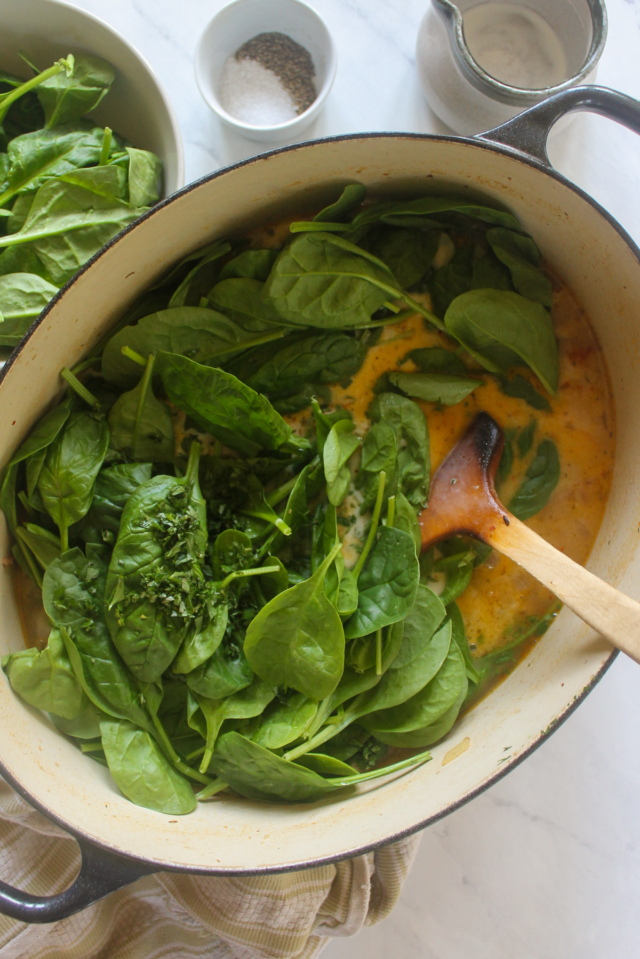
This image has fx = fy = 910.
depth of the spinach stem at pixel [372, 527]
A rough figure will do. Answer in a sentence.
I'd estimate 37 centimetres.
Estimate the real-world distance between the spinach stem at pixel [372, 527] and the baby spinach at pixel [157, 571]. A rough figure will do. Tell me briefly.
9 centimetres or so.
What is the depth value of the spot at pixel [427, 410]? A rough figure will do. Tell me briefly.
40 centimetres, roughly.
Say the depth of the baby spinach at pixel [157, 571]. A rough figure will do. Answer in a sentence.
The depth is 35 centimetres.
